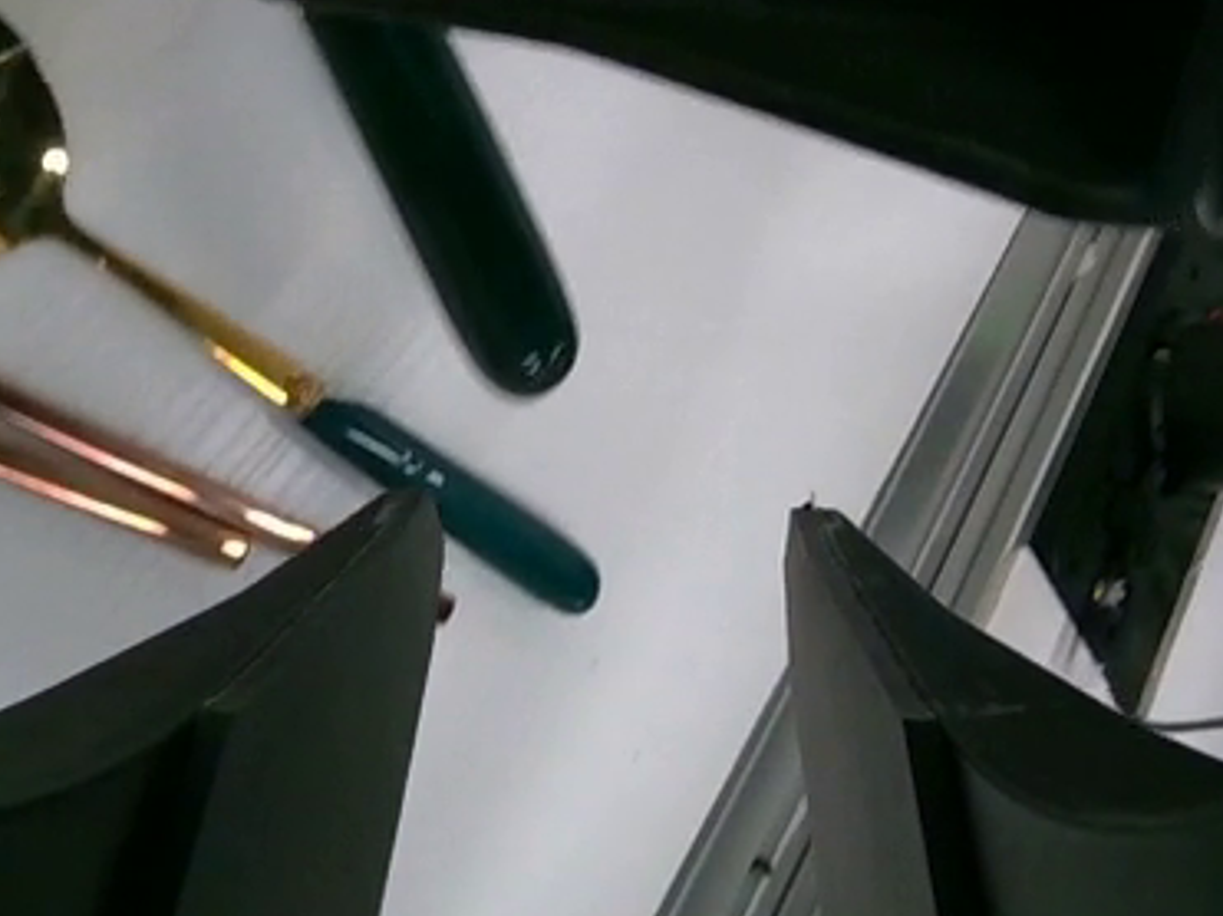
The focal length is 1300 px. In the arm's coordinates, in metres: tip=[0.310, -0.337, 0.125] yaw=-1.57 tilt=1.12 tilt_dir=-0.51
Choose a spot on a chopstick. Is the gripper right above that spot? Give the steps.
Chopstick: pixel (130, 505)
Spot straight below the gripper: (178, 484)
Error right in the picture: about -0.009 m
Error up in the picture: about -0.004 m
Picture right, in the arm's axes = (cos(yaw), sin(yaw)) = (cos(-1.57), sin(-1.57)) = (0.001, -1.000)
Picture up, in the arm's axes = (-sin(yaw), cos(yaw)) = (1.000, 0.001)
Move = error right * picture right + error up * picture up = -0.009 * (0.001, -1.000) + (-0.004) * (1.000, 0.001) = (-0.004, 0.009) m
Target = tip + move = (0.310, -0.337) + (-0.004, 0.009) = (0.306, -0.328) m
Distance to move = sqrt((-0.004)^2 + 0.009^2) = 0.010 m
Lined up (within 0.02 m)? 0.010 < 0.02, so yes
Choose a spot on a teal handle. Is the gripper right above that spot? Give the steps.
Teal handle: pixel (479, 518)
Spot straight below the gripper: (178, 484)
Error right in the picture: about 0.063 m
Error up in the picture: about -0.009 m
Picture right, in the arm's axes = (cos(yaw), sin(yaw)) = (cos(-1.57), sin(-1.57)) = (0.001, -1.000)
Picture up, in the arm's axes = (-sin(yaw), cos(yaw)) = (1.000, 0.001)
Move = error right * picture right + error up * picture up = 0.063 * (0.001, -1.000) + (-0.009) * (1.000, 0.001) = (-0.009, -0.063) m
Target = tip + move = (0.310, -0.337) + (-0.009, -0.063) = (0.301, -0.400) m
Distance to move = sqrt((-0.009)^2 + (-0.063)^2) = 0.064 m
Lined up (within 0.02 m)? 0.064 >= 0.02, so no
